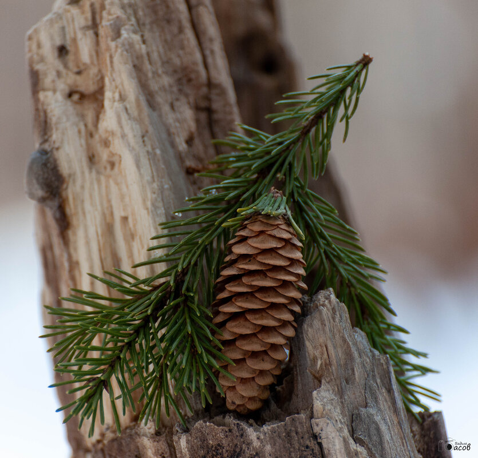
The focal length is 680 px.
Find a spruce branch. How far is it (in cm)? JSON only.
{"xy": [193, 257], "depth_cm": 23.6}
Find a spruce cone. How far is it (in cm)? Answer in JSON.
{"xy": [257, 306], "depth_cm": 22.2}
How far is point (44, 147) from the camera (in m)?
0.294
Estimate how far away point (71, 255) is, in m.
0.294
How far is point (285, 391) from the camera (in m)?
0.241
